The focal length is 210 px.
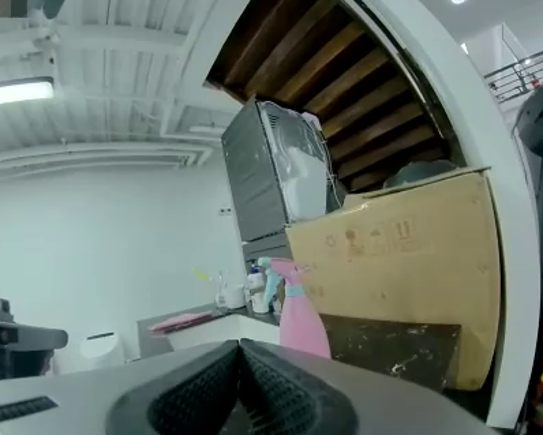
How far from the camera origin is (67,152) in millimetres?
1568

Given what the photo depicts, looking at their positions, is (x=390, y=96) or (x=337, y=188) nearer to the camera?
(x=337, y=188)

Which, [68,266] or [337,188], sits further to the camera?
[68,266]

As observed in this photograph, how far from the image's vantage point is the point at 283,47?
1.476 m

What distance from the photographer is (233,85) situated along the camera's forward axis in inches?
73.37

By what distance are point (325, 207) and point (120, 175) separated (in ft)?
8.144

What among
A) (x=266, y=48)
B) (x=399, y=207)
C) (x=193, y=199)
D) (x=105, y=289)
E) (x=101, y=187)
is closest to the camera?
(x=399, y=207)

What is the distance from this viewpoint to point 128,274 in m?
1.958

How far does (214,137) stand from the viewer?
8.104 feet

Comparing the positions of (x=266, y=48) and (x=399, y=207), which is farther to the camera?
(x=266, y=48)

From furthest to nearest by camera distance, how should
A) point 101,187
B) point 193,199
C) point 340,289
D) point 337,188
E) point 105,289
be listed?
point 193,199 → point 101,187 → point 105,289 → point 337,188 → point 340,289

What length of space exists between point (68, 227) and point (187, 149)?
1.719 m

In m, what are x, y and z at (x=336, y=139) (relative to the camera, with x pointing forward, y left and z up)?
(2.316, -0.753, 0.893)

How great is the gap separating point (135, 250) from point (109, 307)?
0.730 metres

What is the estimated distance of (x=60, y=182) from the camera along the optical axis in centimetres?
171.5

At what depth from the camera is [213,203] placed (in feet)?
9.547

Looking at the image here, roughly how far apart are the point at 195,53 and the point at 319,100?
1.162 meters

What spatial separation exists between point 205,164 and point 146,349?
290.5 centimetres

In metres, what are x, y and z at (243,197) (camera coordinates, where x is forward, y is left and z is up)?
(1.343, 0.181, 0.135)

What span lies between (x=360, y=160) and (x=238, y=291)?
223.5 centimetres

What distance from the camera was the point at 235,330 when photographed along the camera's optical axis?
0.733 m

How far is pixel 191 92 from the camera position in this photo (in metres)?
1.716

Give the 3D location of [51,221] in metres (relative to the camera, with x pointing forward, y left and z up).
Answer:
(1.561, 2.455, 0.014)
